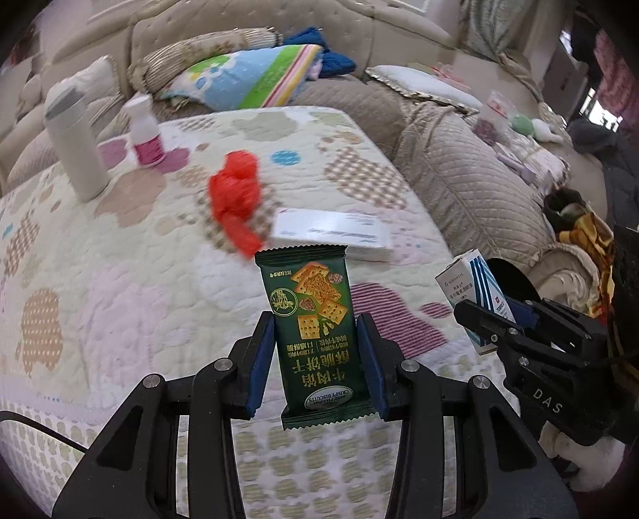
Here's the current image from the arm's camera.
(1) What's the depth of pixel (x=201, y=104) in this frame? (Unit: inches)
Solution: 27.0 inches.
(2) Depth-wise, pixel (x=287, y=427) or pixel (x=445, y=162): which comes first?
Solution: Pixel (x=287, y=427).
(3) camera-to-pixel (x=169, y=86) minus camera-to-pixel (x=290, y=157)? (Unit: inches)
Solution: 11.2 inches.
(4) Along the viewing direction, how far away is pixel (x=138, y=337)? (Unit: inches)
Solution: 6.6 inches.
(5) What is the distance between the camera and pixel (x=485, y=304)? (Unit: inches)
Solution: 5.3 inches.
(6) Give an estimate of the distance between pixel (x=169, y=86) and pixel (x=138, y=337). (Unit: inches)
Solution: 36.6 inches.
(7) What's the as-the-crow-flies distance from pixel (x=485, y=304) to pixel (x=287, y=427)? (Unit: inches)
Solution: 5.6 inches.
